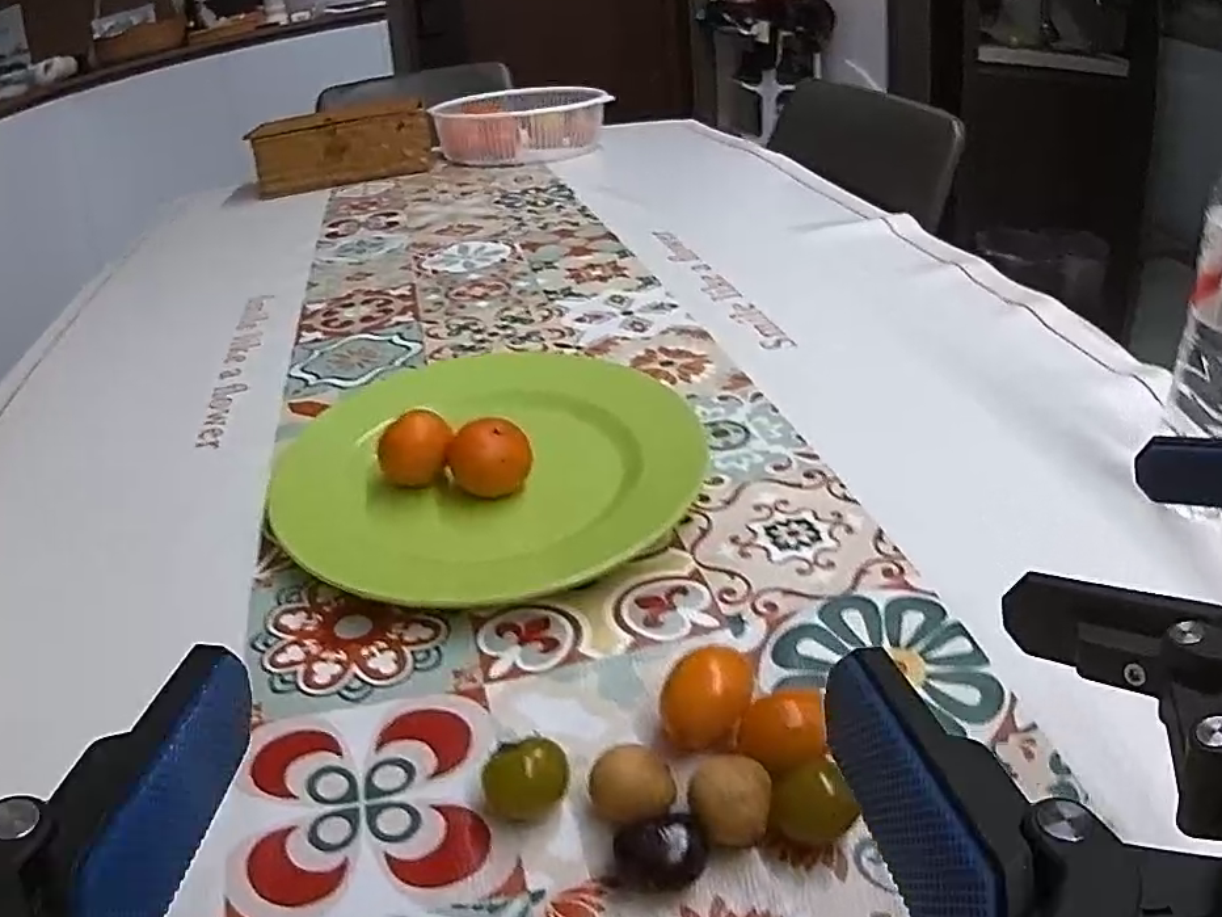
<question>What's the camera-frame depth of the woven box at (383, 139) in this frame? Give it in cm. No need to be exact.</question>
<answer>Roughly 106cm</answer>
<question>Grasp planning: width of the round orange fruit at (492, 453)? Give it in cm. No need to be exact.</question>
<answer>Roughly 4cm</answer>
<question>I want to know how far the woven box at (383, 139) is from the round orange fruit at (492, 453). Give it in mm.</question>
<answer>Roughly 821mm</answer>
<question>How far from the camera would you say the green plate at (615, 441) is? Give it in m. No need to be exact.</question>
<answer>Roughly 0.42m</answer>
